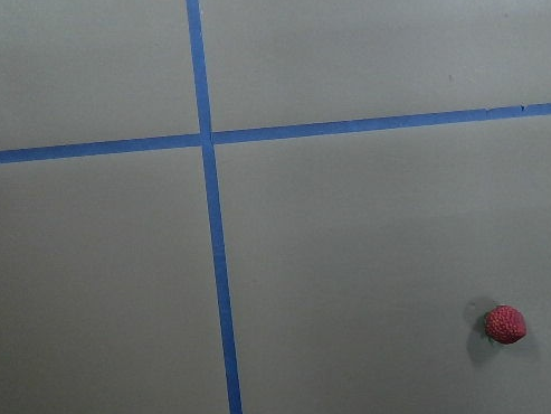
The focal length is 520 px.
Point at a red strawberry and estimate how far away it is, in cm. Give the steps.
Location: (506, 328)
Edges: (485, 325), (524, 325)
Size in the image = 524 − 485 = 39 px
Real size ≈ 3.0 cm
Depth = focal length × real size ÷ size in the image = 520 × 3.0 ÷ 39 = 40.0 cm
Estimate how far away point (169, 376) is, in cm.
41.9
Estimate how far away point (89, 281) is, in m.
0.414
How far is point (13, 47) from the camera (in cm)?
40.8
